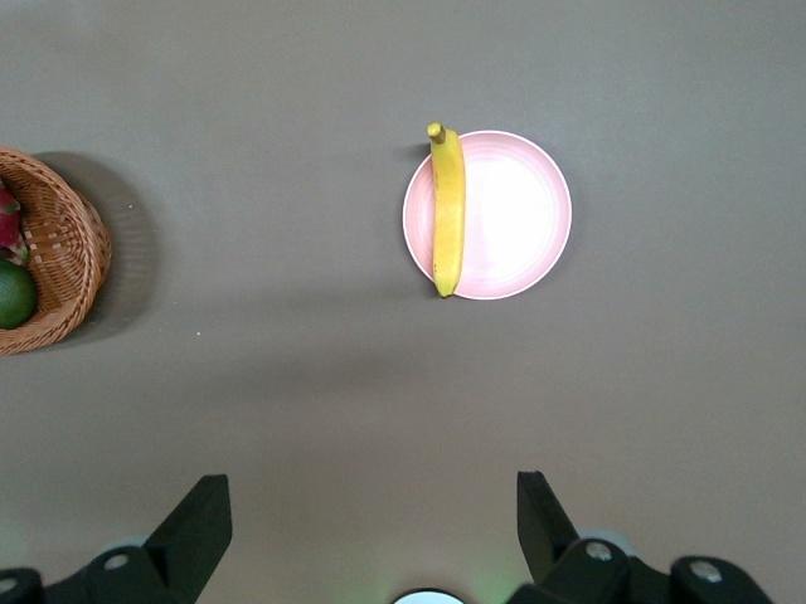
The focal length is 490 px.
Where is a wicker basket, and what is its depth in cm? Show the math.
Pixel: (66, 233)
Endpoints: (55, 173), (55, 341)
Apparent span = 341 - 173 = 168 px
Physical span ~ 20.5 cm
Distance = focal length * physical span / apparent span = 490 * 20.5 / 168 = 59.8 cm
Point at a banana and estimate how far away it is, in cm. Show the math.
Pixel: (446, 147)
Endpoints: (445, 127), (452, 294)
Apparent span = sqrt((452 - 445)**2 + (294 - 127)**2) = 167 px
Physical span ~ 18.6 cm
Distance = focal length * physical span / apparent span = 490 * 18.6 / 167 = 54.6 cm
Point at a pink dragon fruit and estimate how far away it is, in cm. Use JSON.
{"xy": [13, 242], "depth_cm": 59.7}
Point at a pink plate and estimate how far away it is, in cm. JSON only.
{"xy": [519, 200], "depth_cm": 58.3}
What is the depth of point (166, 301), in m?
0.65
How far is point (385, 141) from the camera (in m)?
0.59
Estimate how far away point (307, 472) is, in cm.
68.0
